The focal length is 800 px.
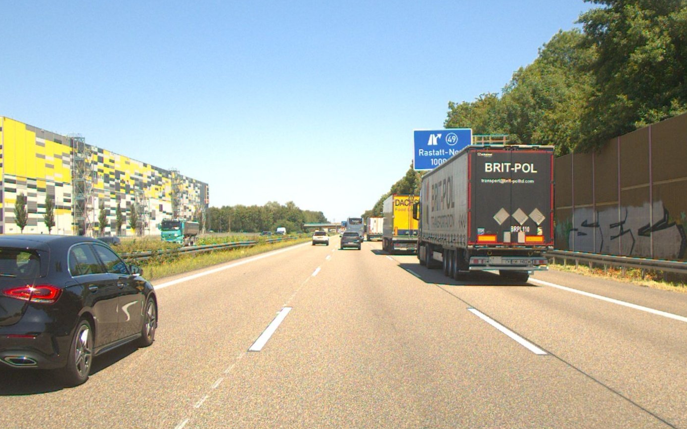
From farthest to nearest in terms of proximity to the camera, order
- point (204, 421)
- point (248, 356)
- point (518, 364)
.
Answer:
point (248, 356)
point (518, 364)
point (204, 421)

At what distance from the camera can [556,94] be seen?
212ft

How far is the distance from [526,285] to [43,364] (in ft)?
57.3

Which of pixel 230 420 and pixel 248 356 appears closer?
pixel 230 420

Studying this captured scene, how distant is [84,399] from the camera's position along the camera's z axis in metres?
7.32

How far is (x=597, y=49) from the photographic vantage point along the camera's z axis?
1603 inches

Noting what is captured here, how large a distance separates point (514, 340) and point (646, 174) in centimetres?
2573

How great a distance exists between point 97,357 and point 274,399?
221 cm

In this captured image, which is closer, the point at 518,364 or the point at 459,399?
the point at 459,399

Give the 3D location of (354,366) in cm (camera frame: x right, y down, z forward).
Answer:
(13, 167, 921)

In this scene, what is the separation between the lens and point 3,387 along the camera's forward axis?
6123mm

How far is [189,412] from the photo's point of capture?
685cm

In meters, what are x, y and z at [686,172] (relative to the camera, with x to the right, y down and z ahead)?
(13.32, -1.57, 30.60)

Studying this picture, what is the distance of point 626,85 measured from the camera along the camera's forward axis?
139ft

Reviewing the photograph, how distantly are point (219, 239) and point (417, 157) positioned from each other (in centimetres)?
1564

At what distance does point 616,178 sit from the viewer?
126ft

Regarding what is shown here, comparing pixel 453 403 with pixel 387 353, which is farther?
pixel 387 353

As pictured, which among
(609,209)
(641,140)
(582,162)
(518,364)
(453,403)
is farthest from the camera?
(582,162)

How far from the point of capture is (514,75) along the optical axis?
248ft

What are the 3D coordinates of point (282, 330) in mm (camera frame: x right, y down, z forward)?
(-957, 1734, 12480)

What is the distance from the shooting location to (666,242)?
32683mm

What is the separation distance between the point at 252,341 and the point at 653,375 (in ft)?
17.6

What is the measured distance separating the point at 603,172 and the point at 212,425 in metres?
37.5
